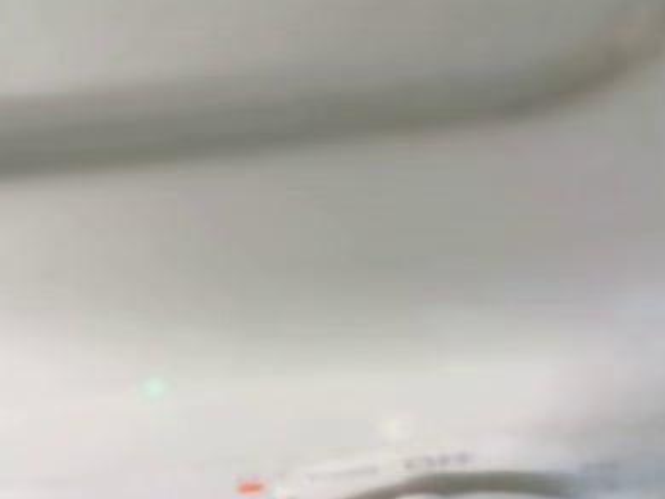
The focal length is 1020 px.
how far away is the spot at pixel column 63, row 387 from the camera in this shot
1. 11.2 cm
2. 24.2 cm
1
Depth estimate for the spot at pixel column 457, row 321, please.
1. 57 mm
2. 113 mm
2
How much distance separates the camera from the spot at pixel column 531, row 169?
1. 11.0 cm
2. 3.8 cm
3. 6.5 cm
1
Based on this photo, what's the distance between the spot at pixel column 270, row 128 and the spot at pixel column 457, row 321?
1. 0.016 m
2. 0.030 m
2
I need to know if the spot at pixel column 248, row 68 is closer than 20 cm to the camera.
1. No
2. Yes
2
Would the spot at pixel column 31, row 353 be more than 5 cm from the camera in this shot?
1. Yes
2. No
1
